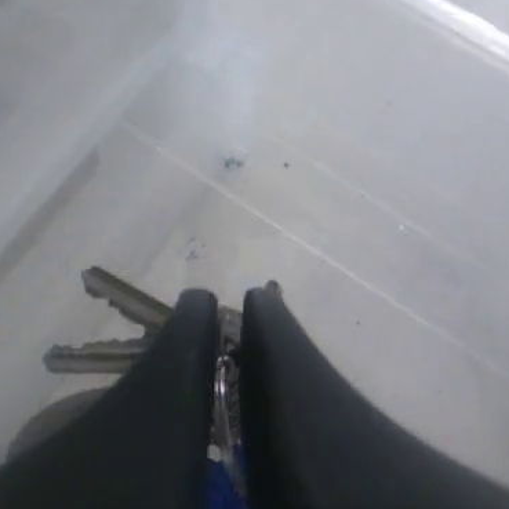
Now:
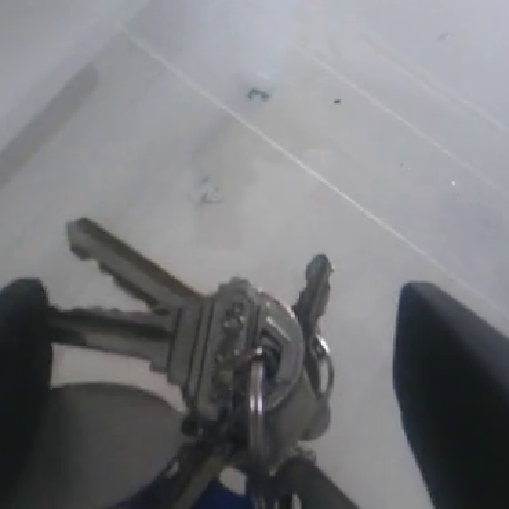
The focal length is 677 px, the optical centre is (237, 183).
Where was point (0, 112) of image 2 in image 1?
[20, 193]
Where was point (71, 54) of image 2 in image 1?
[76, 142]
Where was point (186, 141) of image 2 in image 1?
[175, 208]
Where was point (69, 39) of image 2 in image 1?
[74, 130]
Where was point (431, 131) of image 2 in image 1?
[376, 188]
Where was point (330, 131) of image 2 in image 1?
[293, 192]
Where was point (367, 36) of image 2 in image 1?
[320, 113]
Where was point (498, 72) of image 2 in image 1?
[429, 136]
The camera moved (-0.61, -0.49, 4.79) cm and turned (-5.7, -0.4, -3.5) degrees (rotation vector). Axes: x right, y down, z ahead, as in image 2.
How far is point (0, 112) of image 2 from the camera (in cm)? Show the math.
Same point in image 1: (20, 193)
Lens distortion: small
Without the rotation = (20, 193) rotated by (5.7, 0.4, 3.5) degrees = (26, 112)
Disparity in x = 26 - 0 = 26 px
Pixels from centre = 26 - 237 = -211 px
Depth = (focal length · move right - pixels from centre · move ahead) / disparity = (677 · (-0.61) - (-211) · 4.79) / 26 = (-412.97 - (-1010.69)) / 26 = 597.72 / 26 = 23.0 cm
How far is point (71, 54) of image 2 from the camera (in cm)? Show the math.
Same point in image 1: (76, 142)
Lens distortion: small
Without the rotation = (76, 142) rotated by (5.7, 0.4, 3.5) degrees = (84, 64)
Disparity in x = 84 - 71 = 13 px
Pixels from centre = 84 - 237 = -153 px
Depth = (focal length · move right - pixels from centre · move ahead) / disparity = (677 · (-0.61) - (-153) · 4.79) / 13 = (-412.97 - (-732.87)) / 13 = 319.9 / 13 = 24.6 cm
